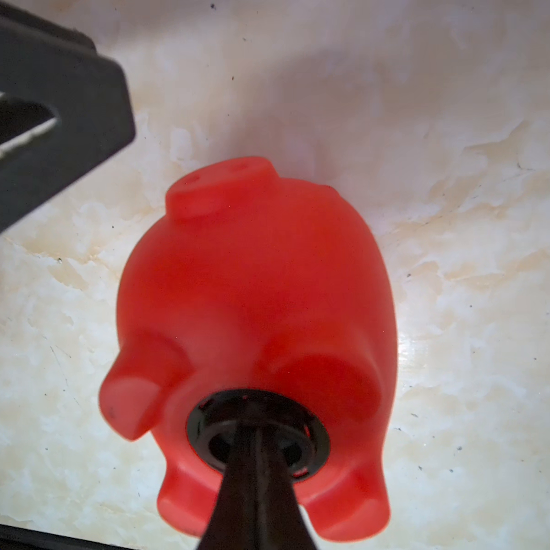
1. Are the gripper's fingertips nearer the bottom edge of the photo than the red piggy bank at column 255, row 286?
yes
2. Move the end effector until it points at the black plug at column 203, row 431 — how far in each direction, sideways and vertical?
left by 1.6 cm, up by 0.7 cm
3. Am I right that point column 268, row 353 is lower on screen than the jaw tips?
no
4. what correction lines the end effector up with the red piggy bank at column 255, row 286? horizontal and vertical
left by 0.1 cm, up by 4.6 cm
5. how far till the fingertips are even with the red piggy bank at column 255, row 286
0.9 cm
